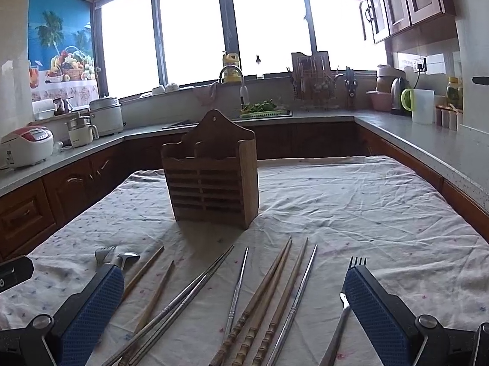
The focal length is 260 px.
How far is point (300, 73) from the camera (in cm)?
161.0
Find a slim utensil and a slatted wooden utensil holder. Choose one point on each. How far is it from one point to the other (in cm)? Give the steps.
Slim utensil: pixel (305, 276), depth ≈ 28.8 cm
Slatted wooden utensil holder: pixel (210, 170), depth ≈ 40.6 cm
Gap in the image plane ≈ 17.7 cm
Depth gap = 40.6 - 28.8 = 11.8 cm
Total distance = √(gap in the image plane² + depth gap²) = √(17.7² + 11.8²) = 21.3 cm
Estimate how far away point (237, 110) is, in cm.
192.0
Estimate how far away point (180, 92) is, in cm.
200.2
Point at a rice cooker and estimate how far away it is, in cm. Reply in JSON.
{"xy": [29, 145], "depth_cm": 106.4}
